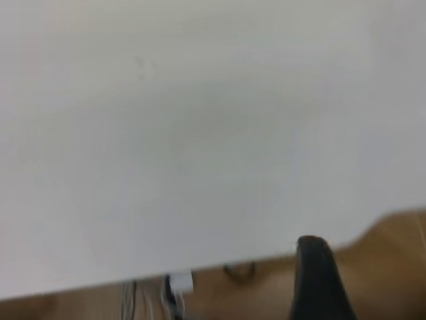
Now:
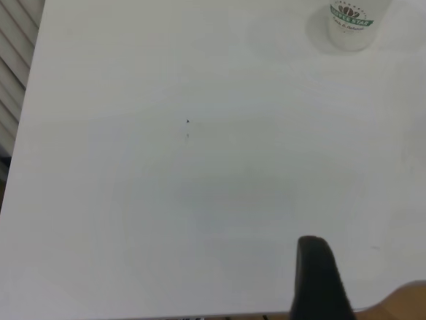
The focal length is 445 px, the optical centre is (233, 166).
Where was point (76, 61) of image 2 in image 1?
[9, 8]
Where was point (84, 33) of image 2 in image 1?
out of view
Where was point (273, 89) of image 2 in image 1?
[234, 24]
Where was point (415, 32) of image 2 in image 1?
out of view
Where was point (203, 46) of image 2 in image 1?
out of view
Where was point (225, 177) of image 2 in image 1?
[191, 128]
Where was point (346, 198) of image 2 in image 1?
[319, 139]
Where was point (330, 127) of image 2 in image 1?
[298, 63]
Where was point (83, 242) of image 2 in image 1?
[48, 212]
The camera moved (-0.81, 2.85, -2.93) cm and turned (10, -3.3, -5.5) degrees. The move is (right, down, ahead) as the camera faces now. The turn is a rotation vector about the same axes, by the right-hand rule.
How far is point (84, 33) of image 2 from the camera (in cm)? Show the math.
Same point in image 1: out of view, so can't triangulate
Depth ≈ 63.4 cm
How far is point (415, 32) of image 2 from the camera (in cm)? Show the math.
Same point in image 1: out of view, so can't triangulate
Depth ≈ 59.8 cm
